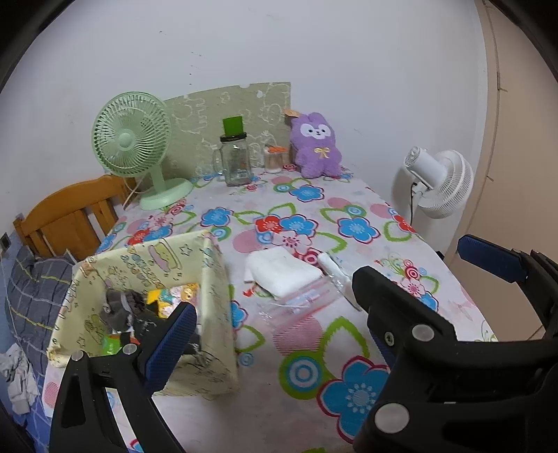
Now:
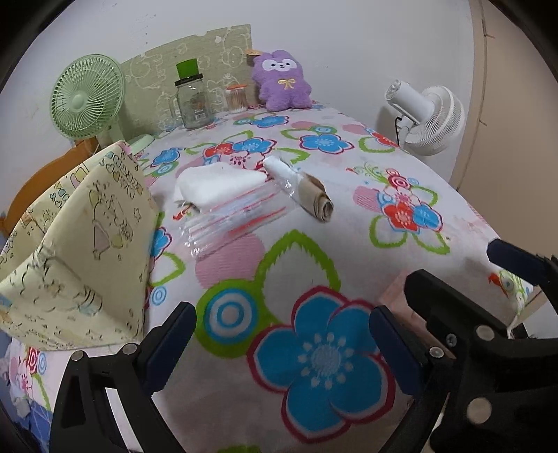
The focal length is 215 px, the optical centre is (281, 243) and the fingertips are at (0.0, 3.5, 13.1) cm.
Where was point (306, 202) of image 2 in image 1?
[349, 295]
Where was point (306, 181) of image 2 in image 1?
[351, 282]
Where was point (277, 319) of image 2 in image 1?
[333, 375]
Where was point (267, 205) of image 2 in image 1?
[323, 297]
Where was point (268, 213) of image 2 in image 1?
[324, 303]
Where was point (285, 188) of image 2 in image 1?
[336, 285]
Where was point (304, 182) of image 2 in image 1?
[350, 283]
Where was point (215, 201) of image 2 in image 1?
[288, 294]
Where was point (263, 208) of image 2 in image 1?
[321, 300]
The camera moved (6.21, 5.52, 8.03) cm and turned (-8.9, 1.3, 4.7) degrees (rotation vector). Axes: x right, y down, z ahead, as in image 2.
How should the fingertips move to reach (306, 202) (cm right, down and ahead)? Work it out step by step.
Match in image 1: (349, 295)
Lens distortion: too large to triangulate
Estimated depth ≈ 17.8 cm
Right of the camera ≈ 2.2 cm
Down from the camera ≈ -3.5 cm
From the fingertips = (right, down, depth) − fingertips = (2.2, -3.5, 17.8) − (0.0, 3.5, 13.1) = (2.2, -7.0, 4.7) cm
Between the fingers? no
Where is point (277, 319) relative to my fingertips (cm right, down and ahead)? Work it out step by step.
Match in image 1: (333, 375)
Lens distortion: too large to triangulate
Estimated depth ≈ 12.7 cm
Right of the camera ≈ -0.2 cm
Down from the camera ≈ 4.7 cm
From the fingertips = (right, down, depth) − fingertips = (-0.2, 4.7, 12.7) − (0.0, 3.5, 13.1) = (-0.2, 1.2, -0.4) cm
Between the fingers? maybe
